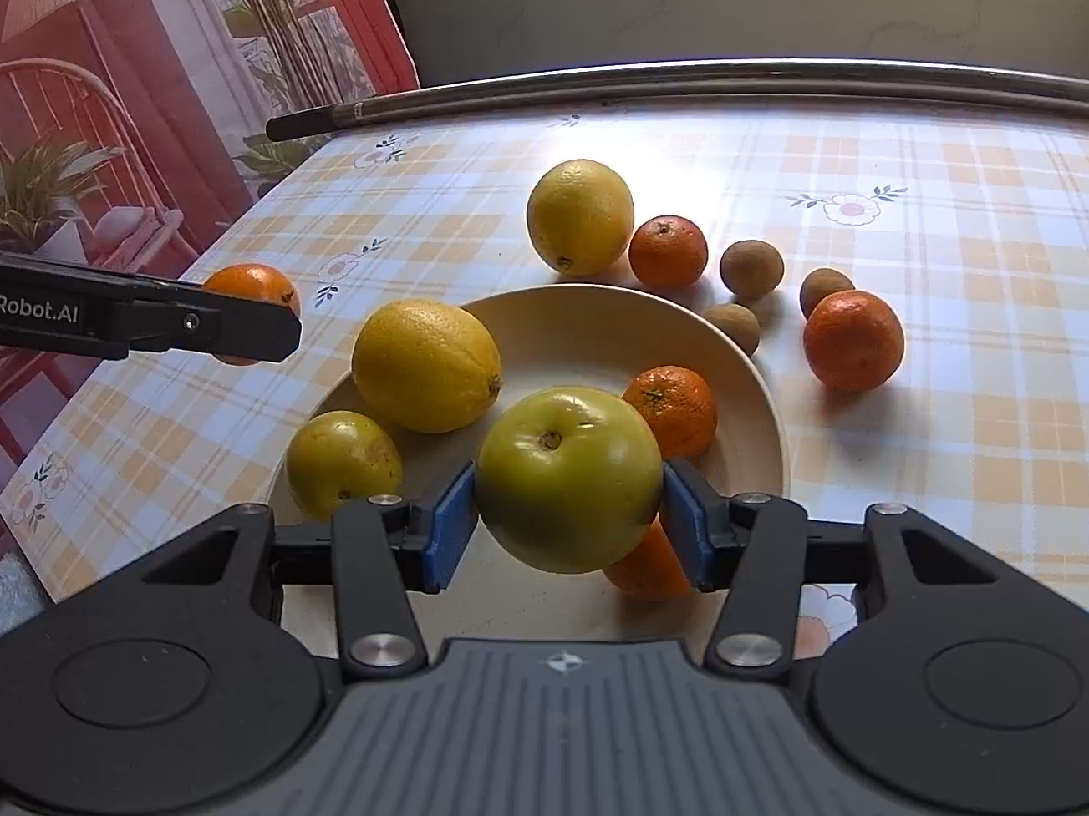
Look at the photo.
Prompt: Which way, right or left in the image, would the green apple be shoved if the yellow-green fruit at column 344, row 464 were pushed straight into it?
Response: right

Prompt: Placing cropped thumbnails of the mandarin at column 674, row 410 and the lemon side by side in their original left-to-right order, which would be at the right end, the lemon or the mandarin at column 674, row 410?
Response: the mandarin

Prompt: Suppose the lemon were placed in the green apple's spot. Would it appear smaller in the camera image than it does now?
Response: no

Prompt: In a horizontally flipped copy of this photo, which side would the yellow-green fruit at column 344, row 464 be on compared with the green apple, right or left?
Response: right

